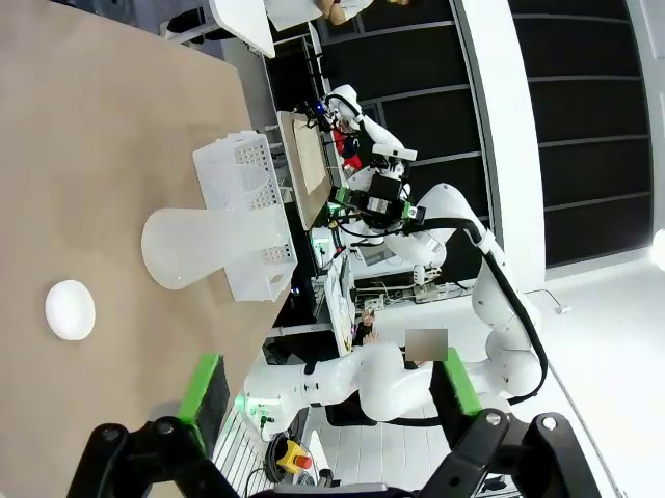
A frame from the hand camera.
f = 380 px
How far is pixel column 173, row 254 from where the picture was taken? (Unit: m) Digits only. 0.41
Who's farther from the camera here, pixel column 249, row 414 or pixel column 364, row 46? pixel column 364, row 46
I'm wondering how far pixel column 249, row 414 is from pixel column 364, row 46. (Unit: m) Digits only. 4.27
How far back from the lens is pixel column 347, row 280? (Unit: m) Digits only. 2.68
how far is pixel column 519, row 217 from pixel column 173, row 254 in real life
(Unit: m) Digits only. 4.65
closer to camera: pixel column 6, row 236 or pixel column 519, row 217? pixel column 6, row 236
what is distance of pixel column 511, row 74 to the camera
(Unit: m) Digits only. 3.67
